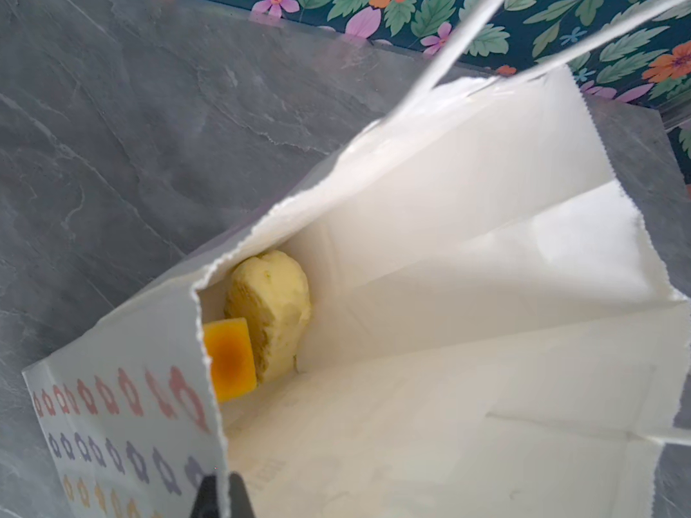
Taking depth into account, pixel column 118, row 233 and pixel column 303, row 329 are 7 inches apart.
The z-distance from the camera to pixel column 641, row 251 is 8 inches.
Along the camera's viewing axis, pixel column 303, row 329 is 13 inches out.
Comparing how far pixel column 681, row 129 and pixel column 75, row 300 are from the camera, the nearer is pixel column 75, row 300.
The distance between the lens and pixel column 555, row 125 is 7 inches.
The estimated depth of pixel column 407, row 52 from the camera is 24 inches.
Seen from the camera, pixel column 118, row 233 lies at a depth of 13 inches.
